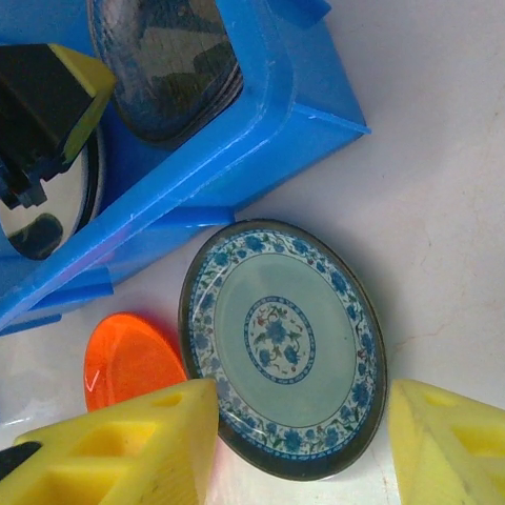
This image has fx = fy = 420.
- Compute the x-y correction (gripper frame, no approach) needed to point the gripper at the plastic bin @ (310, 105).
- 0.2 cm to the right, 5.2 cm up
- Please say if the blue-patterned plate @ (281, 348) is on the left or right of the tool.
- Left
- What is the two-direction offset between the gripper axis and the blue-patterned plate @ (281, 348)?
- 1.2 cm to the left, 9.1 cm down
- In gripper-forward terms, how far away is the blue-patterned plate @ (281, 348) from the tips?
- Roughly 12.7 cm
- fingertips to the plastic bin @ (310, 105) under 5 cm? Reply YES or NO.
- NO
